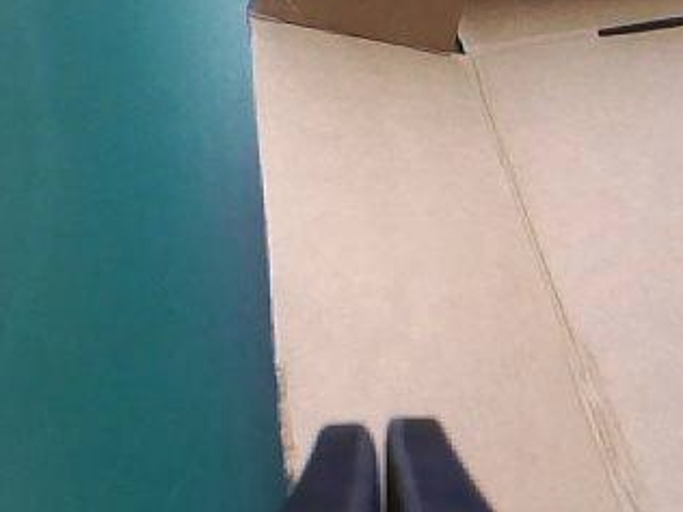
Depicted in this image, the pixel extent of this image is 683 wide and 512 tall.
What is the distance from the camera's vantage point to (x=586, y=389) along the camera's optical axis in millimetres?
328

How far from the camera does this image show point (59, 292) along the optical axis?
1.235 ft

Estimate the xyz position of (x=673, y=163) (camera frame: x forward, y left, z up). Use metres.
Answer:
(0.397, -0.124, 0.035)

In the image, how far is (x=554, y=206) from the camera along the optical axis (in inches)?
15.20

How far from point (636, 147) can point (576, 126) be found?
2.5 centimetres

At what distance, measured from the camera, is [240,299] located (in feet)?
1.203

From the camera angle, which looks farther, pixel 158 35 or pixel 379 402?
pixel 158 35

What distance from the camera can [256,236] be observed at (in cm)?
38.8

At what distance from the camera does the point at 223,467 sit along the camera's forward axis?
320 mm

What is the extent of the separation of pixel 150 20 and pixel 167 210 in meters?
0.135

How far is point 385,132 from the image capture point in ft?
1.358

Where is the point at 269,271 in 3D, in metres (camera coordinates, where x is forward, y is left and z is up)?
(0.374, 0.025, -0.005)

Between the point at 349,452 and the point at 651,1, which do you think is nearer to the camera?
the point at 349,452

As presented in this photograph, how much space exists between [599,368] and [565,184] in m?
0.085

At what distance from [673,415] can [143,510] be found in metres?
0.158

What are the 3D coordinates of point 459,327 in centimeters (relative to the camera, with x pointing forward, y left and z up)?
(34.8, -3.8, -2.3)

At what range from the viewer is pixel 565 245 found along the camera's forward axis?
1.221 feet

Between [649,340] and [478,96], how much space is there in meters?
0.137

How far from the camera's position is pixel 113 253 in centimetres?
38.7

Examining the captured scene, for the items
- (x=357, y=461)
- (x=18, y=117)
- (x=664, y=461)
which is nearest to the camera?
(x=357, y=461)

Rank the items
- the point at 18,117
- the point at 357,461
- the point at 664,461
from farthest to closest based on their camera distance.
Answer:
the point at 18,117
the point at 664,461
the point at 357,461

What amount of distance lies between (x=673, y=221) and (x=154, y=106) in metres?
0.215
